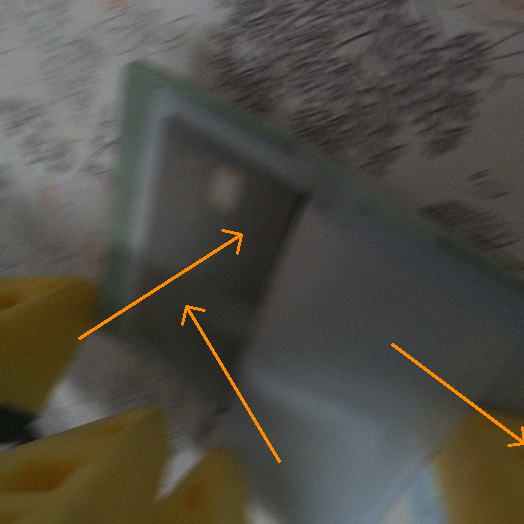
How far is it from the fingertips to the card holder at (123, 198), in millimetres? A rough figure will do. 92mm
